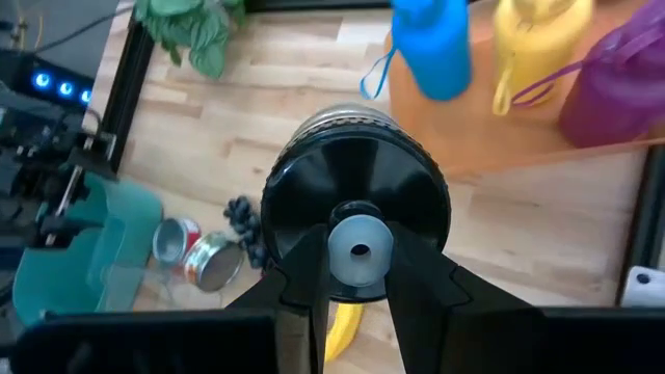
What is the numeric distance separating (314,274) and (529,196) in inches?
15.64

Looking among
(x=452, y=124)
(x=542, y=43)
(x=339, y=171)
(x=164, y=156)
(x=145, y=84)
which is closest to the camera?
(x=339, y=171)

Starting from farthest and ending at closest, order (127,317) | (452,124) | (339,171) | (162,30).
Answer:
(162,30) → (452,124) → (339,171) → (127,317)

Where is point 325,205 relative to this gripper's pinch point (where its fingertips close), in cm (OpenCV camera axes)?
(-1.2, -1.2, 0.3)

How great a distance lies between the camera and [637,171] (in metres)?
0.352

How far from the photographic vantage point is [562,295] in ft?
1.191

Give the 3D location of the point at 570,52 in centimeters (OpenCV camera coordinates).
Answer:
(21.1, -11.7, 29.5)

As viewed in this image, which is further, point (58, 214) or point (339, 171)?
point (58, 214)

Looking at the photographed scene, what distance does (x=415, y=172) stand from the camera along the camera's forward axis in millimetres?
109

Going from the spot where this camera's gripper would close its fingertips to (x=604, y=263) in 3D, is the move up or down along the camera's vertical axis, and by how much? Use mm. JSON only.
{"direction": "down", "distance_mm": 63}

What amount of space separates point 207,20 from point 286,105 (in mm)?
188

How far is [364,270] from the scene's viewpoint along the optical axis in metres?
0.096

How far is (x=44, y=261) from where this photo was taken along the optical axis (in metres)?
0.624

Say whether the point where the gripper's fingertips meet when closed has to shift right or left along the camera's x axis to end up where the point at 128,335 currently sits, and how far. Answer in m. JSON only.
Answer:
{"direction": "left", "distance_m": 0.031}

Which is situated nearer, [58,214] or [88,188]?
[58,214]

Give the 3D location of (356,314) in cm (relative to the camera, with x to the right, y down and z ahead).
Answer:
(3.4, 16.4, 43.3)

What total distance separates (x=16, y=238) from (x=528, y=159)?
0.705 m

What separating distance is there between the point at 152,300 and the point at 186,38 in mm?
464

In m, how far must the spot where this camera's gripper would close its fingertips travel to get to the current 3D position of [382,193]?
0.017

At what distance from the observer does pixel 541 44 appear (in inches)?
10.86

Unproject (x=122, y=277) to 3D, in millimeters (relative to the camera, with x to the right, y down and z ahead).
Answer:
(-362, 160, 585)

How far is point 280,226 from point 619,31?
29.8 centimetres

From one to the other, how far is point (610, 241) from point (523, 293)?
103mm

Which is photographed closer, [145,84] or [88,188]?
[88,188]

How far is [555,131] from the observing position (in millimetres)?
383

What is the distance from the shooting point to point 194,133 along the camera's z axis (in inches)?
24.99

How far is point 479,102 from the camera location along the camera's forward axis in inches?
16.72
